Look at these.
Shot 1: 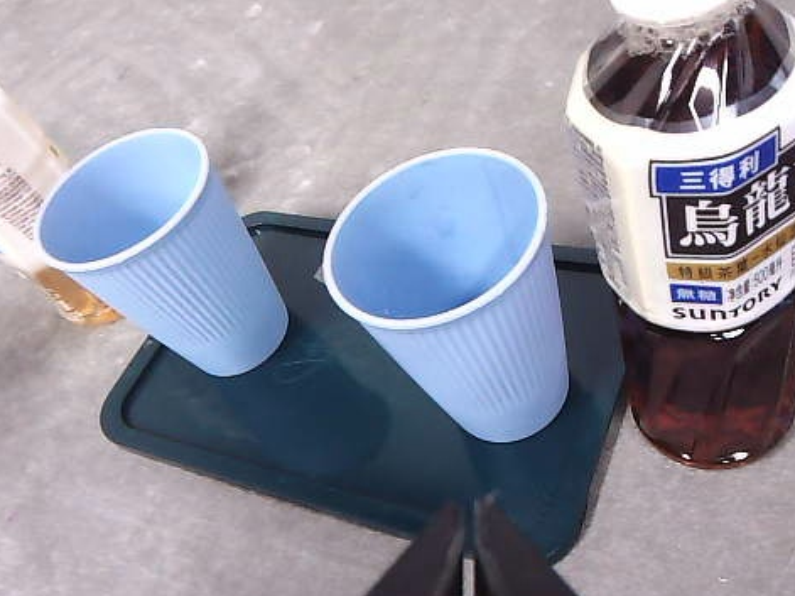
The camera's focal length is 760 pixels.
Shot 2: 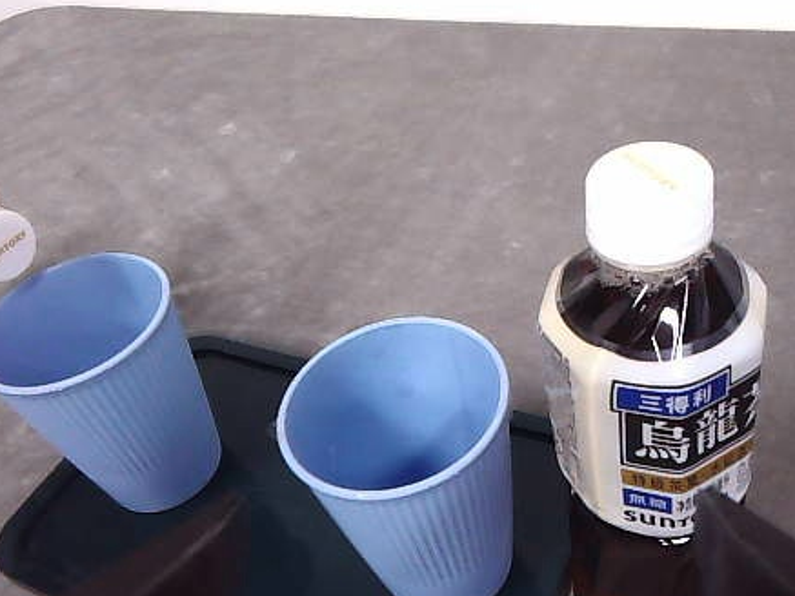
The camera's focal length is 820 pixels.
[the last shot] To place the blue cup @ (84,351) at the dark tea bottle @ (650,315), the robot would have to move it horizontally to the right in the image.
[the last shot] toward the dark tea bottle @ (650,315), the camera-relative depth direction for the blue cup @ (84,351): closer
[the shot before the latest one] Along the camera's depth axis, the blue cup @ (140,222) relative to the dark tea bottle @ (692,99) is farther.
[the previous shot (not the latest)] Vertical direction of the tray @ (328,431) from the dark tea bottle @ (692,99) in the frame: down
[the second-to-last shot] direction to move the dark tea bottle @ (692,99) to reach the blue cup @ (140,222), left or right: left
